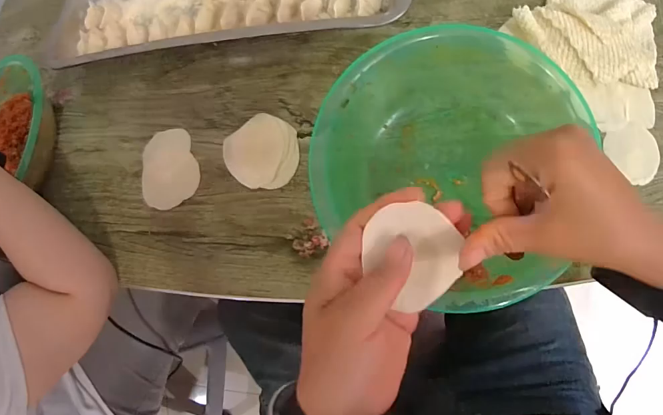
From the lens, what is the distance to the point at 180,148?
0.42 m

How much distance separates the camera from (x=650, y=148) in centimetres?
33.7

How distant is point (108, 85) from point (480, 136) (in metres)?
0.45

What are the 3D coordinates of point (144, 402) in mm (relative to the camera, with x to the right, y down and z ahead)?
(-283, 301, 522)

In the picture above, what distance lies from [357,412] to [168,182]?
30.9 cm

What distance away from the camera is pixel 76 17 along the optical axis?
1.525ft

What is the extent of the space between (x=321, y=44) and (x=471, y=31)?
166 millimetres

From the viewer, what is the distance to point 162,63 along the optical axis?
1.463 feet

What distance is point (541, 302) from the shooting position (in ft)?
1.63

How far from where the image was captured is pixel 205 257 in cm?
39.1

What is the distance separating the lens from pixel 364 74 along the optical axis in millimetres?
325

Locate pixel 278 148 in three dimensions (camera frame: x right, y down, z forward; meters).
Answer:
(-0.052, -0.056, 0.396)

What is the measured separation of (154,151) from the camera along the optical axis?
1.391 ft

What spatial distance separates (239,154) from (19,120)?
35.4cm

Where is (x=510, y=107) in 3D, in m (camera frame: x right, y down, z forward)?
(0.172, -0.093, 0.361)

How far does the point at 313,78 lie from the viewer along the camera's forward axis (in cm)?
41.7
